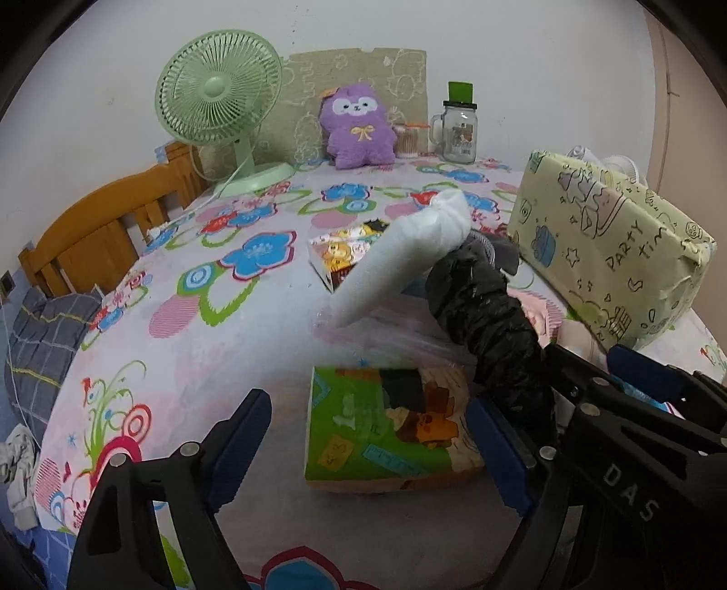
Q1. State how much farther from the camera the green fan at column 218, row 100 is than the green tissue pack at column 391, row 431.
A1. 18 centimeters.

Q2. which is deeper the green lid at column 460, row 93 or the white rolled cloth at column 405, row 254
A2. The green lid.

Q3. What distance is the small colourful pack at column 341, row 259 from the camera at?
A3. 20 centimeters.

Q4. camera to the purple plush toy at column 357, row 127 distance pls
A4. 44 centimeters.

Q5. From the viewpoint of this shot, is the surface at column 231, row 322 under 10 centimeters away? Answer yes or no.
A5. No.

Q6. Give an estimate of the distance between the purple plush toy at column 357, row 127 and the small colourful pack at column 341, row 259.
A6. 40 centimeters.

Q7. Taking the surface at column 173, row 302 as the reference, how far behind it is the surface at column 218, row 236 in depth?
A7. 9 centimeters.

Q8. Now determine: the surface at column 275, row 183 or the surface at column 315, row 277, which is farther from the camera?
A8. The surface at column 275, row 183.

